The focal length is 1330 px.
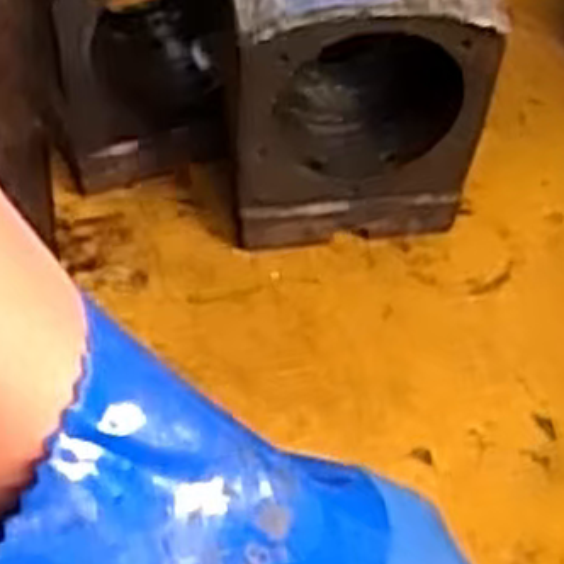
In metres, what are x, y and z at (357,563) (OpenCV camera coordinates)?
(0.020, 0.074, 0.344)

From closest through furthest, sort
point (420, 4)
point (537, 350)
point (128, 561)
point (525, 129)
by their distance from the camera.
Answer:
1. point (128, 561)
2. point (420, 4)
3. point (537, 350)
4. point (525, 129)

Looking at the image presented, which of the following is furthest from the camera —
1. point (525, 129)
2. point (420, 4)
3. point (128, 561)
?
point (525, 129)

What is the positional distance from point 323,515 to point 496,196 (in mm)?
611

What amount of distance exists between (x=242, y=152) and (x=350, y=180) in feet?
0.260

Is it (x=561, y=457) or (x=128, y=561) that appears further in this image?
(x=561, y=457)

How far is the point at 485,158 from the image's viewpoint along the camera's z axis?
3.081 feet

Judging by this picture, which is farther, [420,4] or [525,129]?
[525,129]

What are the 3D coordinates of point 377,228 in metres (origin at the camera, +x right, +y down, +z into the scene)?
(0.064, -0.035, 0.894)

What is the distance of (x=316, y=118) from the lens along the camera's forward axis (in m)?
0.891

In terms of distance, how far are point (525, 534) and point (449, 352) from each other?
0.444ft

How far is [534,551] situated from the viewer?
0.769m

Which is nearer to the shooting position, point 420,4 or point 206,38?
point 420,4

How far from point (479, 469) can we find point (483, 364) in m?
0.076

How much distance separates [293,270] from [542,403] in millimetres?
186

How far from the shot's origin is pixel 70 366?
0.968 ft

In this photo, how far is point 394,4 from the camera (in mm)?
769

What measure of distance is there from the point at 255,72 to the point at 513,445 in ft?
0.899

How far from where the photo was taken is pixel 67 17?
820 millimetres

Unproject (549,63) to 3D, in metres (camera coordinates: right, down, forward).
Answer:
(0.200, -0.162, 1.011)

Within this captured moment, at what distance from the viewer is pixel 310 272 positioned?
0.887m

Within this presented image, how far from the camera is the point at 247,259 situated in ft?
2.908

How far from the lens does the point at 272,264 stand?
88.9cm
